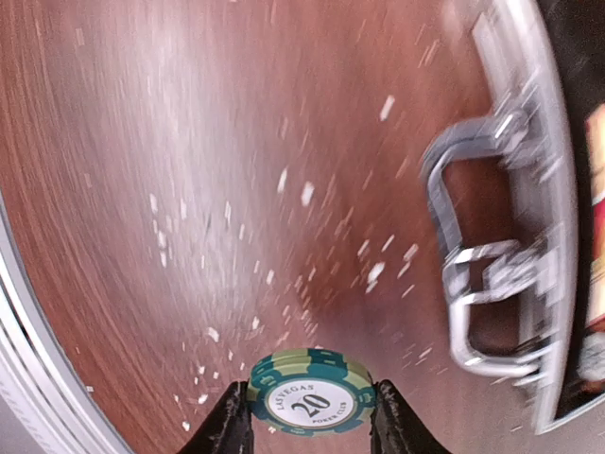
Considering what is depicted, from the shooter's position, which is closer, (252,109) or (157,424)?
(252,109)

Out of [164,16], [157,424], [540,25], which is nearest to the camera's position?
[540,25]

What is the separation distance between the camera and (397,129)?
0.106 metres

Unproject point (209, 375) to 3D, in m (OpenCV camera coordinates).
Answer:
(-0.048, 0.074, 0.141)

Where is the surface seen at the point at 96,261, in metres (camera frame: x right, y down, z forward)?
(-0.098, 0.017, 0.127)

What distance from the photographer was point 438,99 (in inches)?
4.00

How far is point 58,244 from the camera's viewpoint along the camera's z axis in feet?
0.414

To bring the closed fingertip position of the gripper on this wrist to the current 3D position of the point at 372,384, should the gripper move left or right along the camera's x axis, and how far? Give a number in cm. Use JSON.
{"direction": "right", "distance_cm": 1.7}

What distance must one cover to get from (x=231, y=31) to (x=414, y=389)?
17.4 cm

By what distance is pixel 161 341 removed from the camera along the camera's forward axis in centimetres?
13.7

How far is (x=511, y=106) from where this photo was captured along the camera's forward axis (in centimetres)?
7.6

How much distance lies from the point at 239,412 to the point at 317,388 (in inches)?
0.90

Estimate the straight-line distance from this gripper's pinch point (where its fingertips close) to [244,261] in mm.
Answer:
57

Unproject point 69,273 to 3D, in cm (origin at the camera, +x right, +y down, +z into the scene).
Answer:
(-12.0, 2.5, 13.0)

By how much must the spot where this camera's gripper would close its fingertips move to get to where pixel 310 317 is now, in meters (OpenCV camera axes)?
(0.000, -0.017, 0.036)

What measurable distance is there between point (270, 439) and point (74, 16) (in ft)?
0.777

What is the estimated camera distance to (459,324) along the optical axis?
0.383 feet

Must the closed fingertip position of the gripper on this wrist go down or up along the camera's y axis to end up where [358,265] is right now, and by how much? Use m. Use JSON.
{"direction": "up", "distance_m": 0.039}

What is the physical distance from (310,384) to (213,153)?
8.4 centimetres

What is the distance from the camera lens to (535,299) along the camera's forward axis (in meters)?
0.111

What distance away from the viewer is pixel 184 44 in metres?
0.100

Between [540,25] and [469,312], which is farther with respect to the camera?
[469,312]

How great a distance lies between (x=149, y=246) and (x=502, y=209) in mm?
144

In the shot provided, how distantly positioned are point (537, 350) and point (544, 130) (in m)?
0.084

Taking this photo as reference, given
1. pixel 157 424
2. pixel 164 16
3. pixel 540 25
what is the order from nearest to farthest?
1. pixel 540 25
2. pixel 164 16
3. pixel 157 424

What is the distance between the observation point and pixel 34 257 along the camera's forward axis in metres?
0.130
